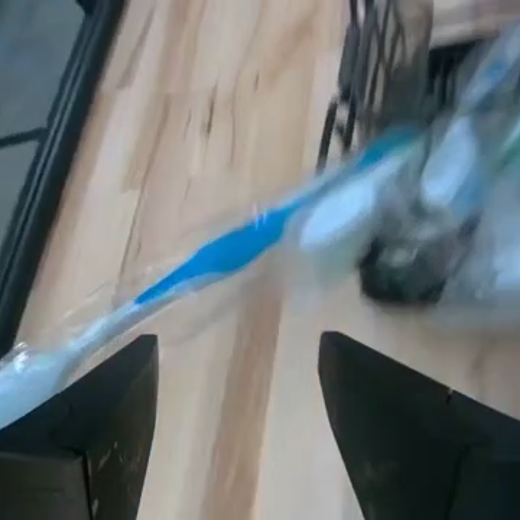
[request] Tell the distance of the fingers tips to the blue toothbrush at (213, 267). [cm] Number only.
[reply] 3.1
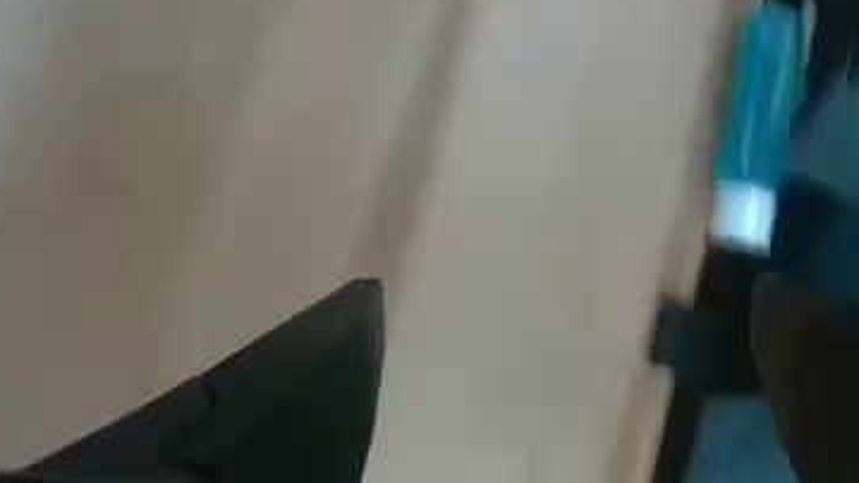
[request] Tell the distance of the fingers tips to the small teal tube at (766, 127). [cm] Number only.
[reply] 21.8
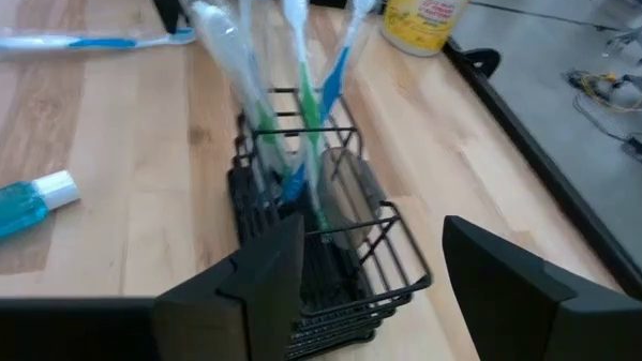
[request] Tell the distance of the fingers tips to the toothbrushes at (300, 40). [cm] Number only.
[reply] 15.5
